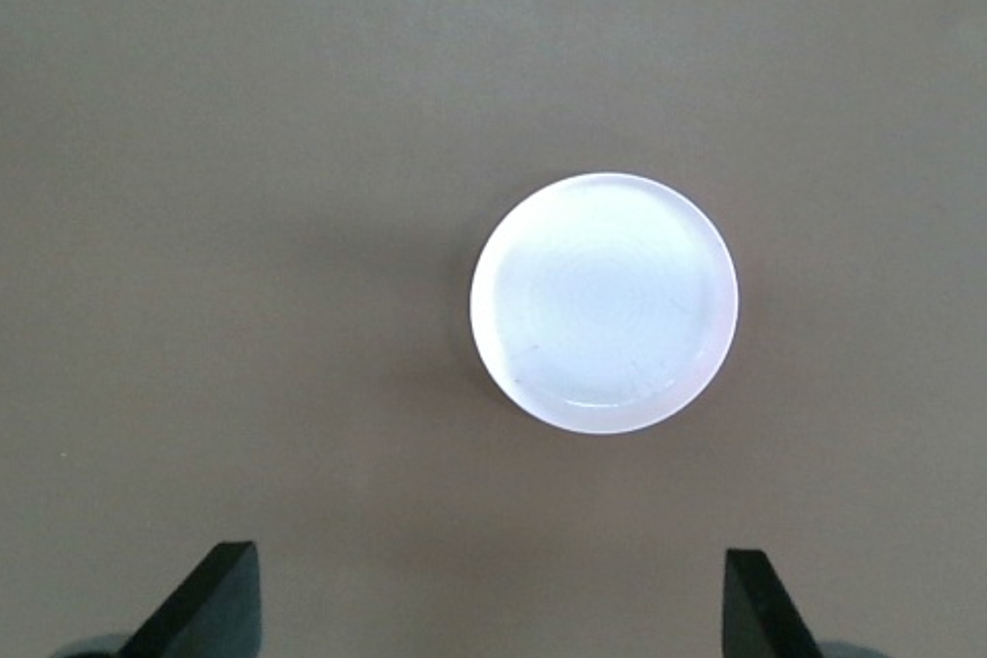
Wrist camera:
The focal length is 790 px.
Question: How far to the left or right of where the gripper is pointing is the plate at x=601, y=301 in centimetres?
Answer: right by 5.1

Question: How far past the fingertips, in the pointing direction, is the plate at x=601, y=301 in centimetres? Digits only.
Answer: 40.3

